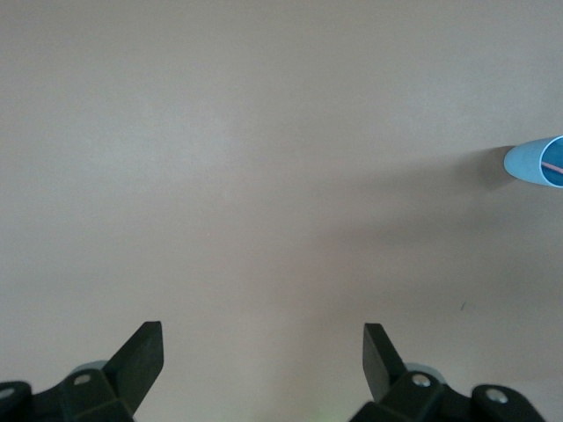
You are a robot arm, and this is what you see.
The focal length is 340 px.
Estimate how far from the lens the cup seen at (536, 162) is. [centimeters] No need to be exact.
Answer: ~49 cm.
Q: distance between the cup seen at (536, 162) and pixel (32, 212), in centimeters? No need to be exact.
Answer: ~83 cm.
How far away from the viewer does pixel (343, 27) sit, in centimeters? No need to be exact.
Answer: ~56 cm.
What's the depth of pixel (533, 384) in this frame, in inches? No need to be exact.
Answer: ~26 in.
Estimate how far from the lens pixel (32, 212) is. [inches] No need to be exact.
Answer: ~24 in.
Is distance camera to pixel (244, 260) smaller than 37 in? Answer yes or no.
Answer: Yes.
